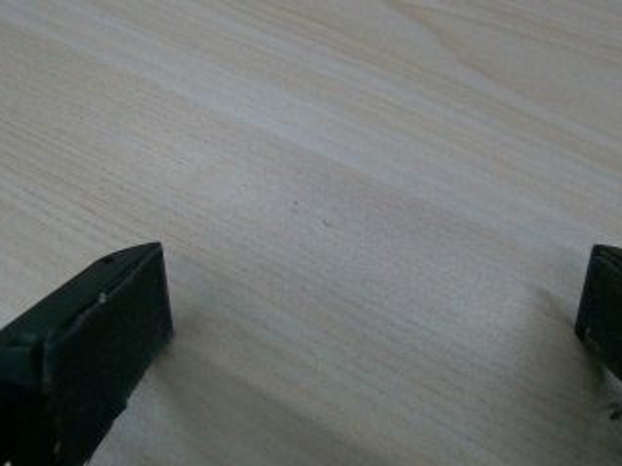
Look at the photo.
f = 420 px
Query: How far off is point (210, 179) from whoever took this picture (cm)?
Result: About 11.9 centimetres.
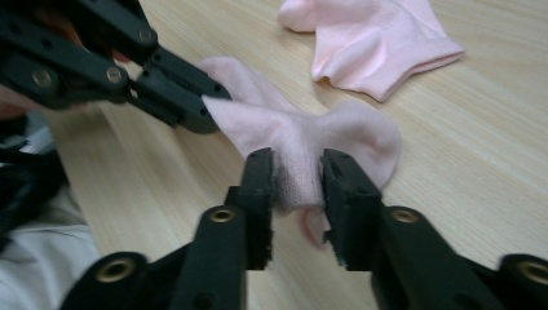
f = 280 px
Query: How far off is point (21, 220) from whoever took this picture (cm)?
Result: About 22.7 centimetres.
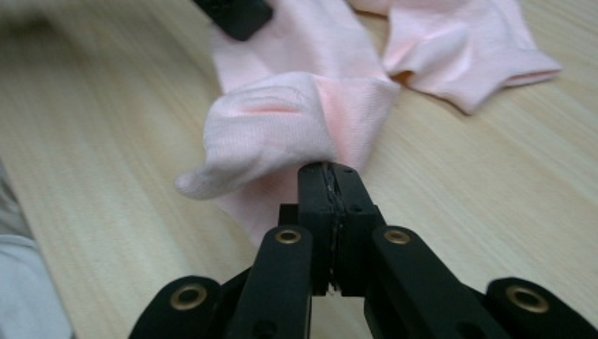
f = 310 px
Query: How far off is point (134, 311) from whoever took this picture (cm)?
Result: About 10.9 centimetres.
